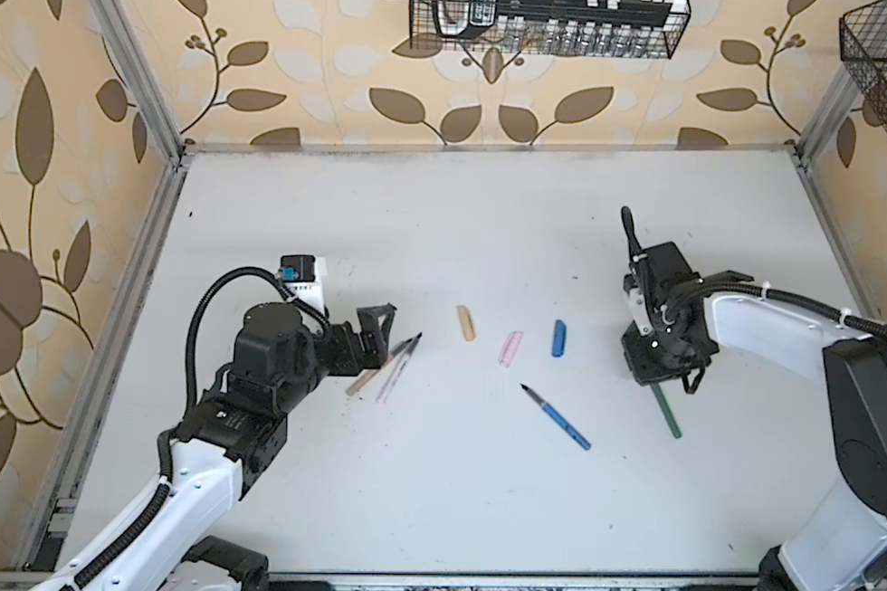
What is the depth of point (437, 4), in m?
0.859
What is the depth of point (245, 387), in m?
0.636
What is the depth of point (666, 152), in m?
1.235
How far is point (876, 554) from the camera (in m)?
0.554
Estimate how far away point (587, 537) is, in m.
0.815
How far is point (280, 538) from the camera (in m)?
0.828
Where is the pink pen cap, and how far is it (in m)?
(511, 344), 0.966 m
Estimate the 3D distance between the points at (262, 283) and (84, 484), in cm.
41.0
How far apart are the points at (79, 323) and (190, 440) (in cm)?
51.3
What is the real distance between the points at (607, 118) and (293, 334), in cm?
77.5
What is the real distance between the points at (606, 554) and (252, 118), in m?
0.893
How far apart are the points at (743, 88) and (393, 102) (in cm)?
61.0
